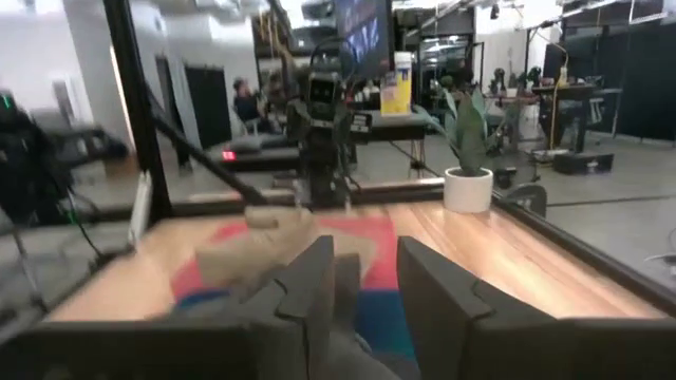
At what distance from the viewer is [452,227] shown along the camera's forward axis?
633mm

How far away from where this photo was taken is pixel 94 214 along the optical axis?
2.550 ft

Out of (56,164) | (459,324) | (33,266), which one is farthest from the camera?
(56,164)

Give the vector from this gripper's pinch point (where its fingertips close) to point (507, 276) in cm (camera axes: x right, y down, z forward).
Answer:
(22.6, 9.6, 35.8)

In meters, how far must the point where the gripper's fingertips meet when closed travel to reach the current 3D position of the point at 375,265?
0.29

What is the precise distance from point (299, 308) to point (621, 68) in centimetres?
614.0

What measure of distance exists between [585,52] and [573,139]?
118.3cm

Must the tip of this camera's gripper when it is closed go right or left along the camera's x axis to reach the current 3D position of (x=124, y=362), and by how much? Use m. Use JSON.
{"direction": "left", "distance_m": 0.033}

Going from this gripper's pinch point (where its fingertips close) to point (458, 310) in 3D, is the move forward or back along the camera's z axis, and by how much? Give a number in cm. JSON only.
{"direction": "back", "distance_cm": 4.4}

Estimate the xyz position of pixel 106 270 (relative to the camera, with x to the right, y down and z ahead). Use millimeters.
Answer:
(-371, 126, 549)

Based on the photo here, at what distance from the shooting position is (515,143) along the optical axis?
4983 mm

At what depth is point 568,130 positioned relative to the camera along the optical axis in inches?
176.40

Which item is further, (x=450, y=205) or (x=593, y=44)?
(x=593, y=44)

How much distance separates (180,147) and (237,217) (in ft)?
0.63

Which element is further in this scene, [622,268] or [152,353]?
[622,268]

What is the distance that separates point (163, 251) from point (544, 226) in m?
0.67

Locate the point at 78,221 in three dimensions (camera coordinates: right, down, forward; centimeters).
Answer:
(-58.6, 6.5, 77.5)

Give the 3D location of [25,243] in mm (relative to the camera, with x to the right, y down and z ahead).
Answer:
(-627, 102, 687)

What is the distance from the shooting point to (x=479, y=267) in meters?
0.49

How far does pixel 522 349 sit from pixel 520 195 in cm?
72.9

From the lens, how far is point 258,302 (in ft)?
0.21

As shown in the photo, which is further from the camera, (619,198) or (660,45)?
(660,45)

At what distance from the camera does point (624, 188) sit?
340.9 cm

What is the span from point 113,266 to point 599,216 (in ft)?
11.13

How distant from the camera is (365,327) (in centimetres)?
34.8

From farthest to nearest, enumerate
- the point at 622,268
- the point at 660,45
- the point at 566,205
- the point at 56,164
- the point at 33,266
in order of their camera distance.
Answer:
the point at 660,45, the point at 566,205, the point at 56,164, the point at 33,266, the point at 622,268

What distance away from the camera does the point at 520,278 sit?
1.509 feet
